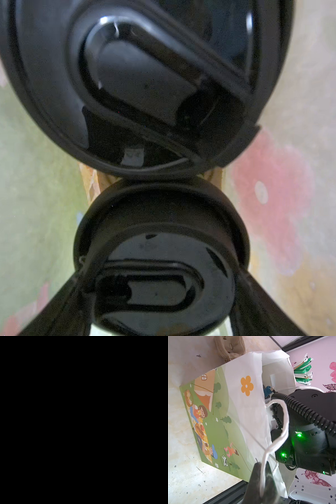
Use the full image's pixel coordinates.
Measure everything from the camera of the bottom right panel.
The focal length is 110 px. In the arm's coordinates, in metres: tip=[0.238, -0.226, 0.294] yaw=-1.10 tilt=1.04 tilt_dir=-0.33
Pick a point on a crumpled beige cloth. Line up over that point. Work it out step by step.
Crumpled beige cloth: at (228, 341)
Spot straight below the gripper: (168, 443)
Offset right in the image ≈ 0.127 m
Offset up in the image ≈ 0.322 m
Image right, in the arm's axes = (cos(yaw), sin(yaw)) = (cos(-1.10), sin(-1.10)) = (0.454, -0.891)
Image up, in the arm's axes = (-sin(yaw), cos(yaw)) = (0.891, 0.454)
Move = offset right · image right + offset up · image up = 0.127 · (0.454, -0.891) + 0.322 · (0.891, 0.454) = (0.345, 0.033) m
Target = tip + move = (0.238, -0.226) + (0.345, 0.033) = (0.583, -0.193) m
Distance to move = √(0.345² + 0.033²) = 0.347 m
Lined up before moving (within 0.02 m)? 0.347 ≥ 0.02, so no
